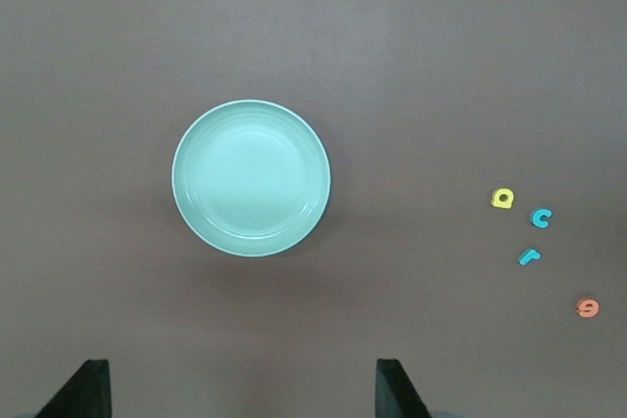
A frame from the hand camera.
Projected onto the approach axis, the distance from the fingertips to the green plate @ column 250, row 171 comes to 42.4 cm.
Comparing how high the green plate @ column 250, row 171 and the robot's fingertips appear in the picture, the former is higher.
